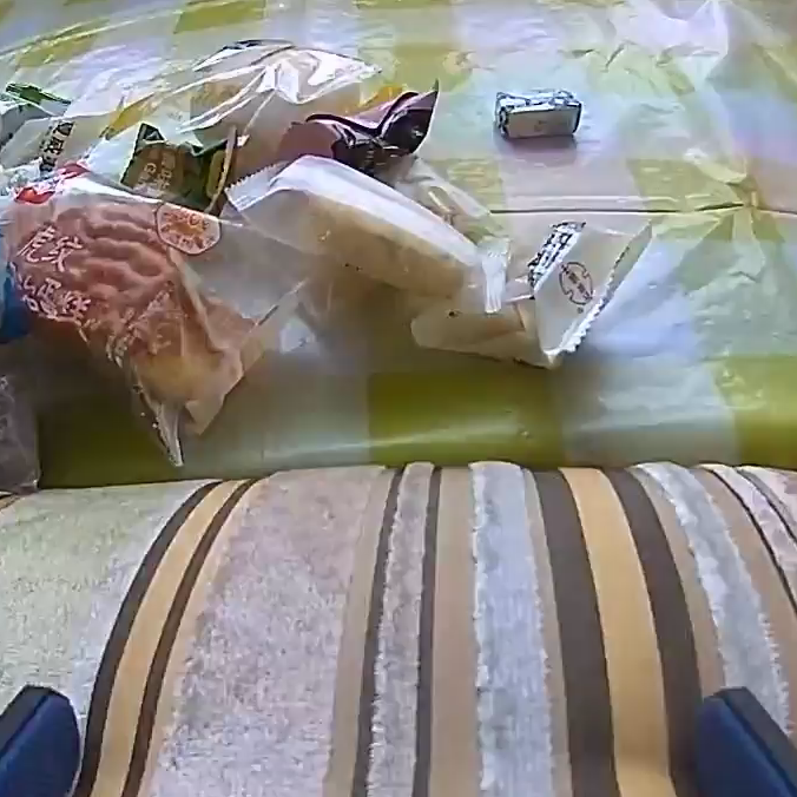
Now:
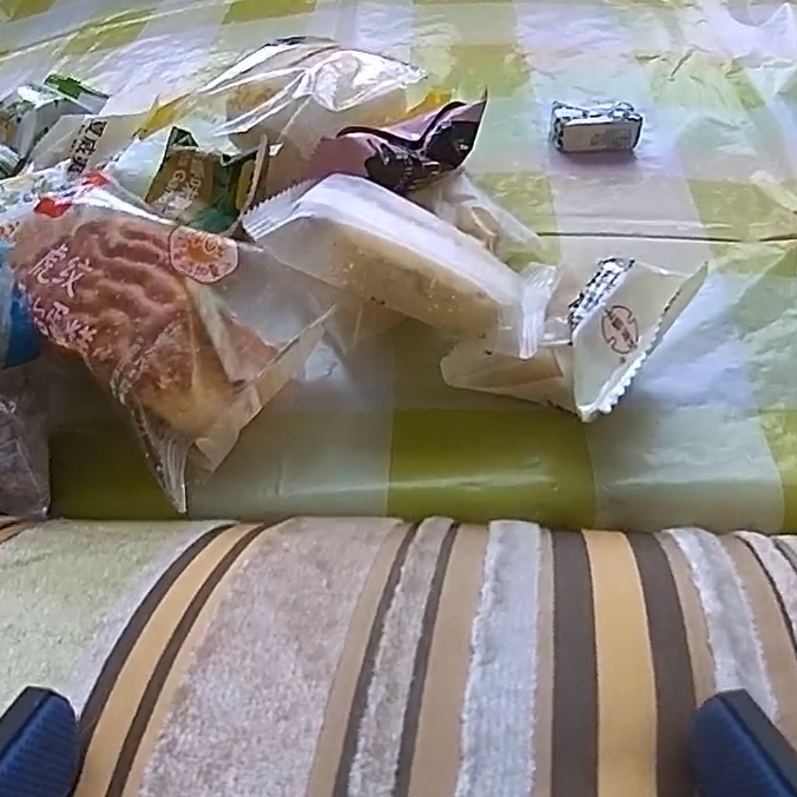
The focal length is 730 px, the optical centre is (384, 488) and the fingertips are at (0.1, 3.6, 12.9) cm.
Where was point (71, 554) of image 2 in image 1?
[72, 512]
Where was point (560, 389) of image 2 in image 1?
[523, 342]
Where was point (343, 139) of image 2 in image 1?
[311, 125]
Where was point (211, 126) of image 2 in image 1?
[177, 123]
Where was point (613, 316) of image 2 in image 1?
[569, 271]
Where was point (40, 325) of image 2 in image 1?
[31, 302]
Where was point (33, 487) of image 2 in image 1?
[24, 460]
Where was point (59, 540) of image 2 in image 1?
[57, 502]
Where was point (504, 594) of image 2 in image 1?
[496, 514]
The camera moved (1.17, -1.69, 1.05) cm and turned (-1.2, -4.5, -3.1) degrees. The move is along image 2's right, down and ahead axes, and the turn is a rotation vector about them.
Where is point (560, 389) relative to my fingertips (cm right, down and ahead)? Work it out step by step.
Match in image 1: (523, 342)
Lens distortion: small
Corrected for the turn = (523, 342) rotated by (1.2, 4.5, 3.1) degrees = (593, 333)
Disparity in y = 333 - 389 = -56 px
Pixels from centre = 333 - 488 = -155 px
Depth = (focal length * move down - pixels from centre * move ahead) / disparity = (730 * (-1.69) - (-155) * 1.05) / (-56) = (-1233.7 - (-162.75)) / (-56) = -1070.95 / (-56) = 19.1 cm
Right of the camera = (x - centre x) * depth / focal length = (560 - 384) * 19.1 / 730 = 4.6 cm
Down from the camera = (y - centre y) * depth / focal length = (389 - 488) * 19.1 / 730 = -2.6 cm
Offset = (right, down, depth) - fingertips = (4.6, -2.6, 19.1) - (0.1, 3.6, 12.9) = (4.5, -6.2, 6.2) cm
Is that point where the fingertips would close? no
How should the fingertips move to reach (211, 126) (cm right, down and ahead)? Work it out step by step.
Match in image 1: (177, 123)
Lens distortion: too large to triangulate
Estimated depth ~ 25.2 cm
Right of the camera ~ -6.7 cm
Down from the camera ~ -14.0 cm
Offset = (right, down, depth) - fingertips = (-6.7, -14.0, 25.2) - (0.1, 3.6, 12.9) = (-6.8, -17.6, 12.3) cm
Is that point where the fingertips would close? no
